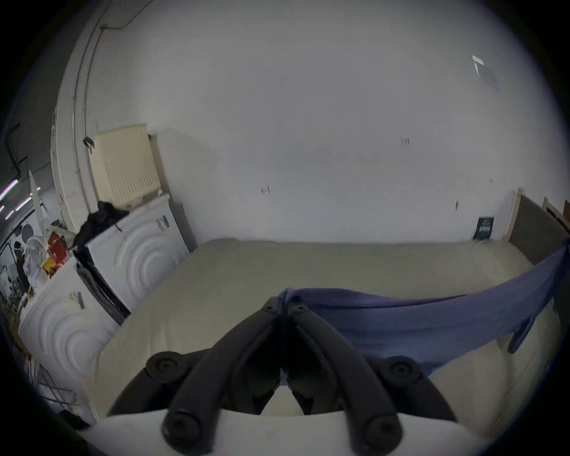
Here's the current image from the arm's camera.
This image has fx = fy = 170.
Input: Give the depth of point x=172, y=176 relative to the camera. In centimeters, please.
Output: 88.9
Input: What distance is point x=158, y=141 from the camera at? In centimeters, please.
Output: 78.9
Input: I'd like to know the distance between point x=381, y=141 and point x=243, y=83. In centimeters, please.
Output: 64.4
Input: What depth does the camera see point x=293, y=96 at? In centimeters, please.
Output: 54.7
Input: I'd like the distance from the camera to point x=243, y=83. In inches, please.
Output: 21.7
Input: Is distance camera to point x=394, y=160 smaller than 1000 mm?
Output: Yes
